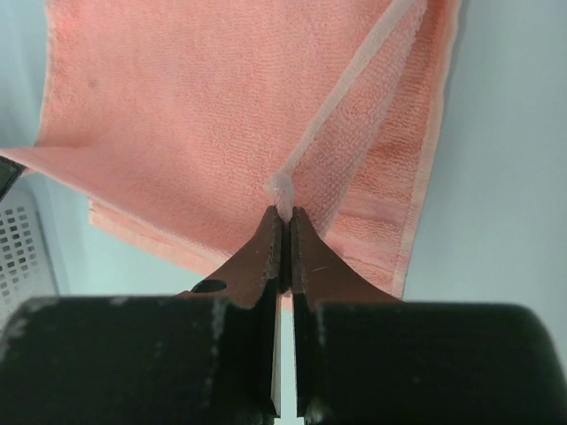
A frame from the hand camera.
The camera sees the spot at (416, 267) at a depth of 196 millimeters.
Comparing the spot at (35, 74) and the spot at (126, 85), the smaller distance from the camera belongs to the spot at (126, 85).
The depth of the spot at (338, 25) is 187 millimeters.
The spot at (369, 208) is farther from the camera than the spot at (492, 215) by 28 millimeters.
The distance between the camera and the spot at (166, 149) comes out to 272 millimeters.
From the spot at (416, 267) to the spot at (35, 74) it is 440 millimeters.
